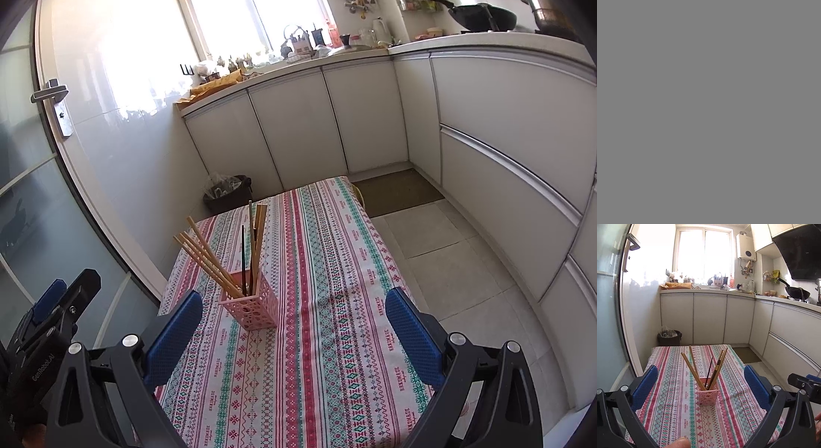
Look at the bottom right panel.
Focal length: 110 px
distance camera to the dark bin @ (669, 339) - 1.033 metres
measured depth of the striped tablecloth @ (674, 413) - 0.301 metres
the spot at (766, 268) depth value - 1.321 metres
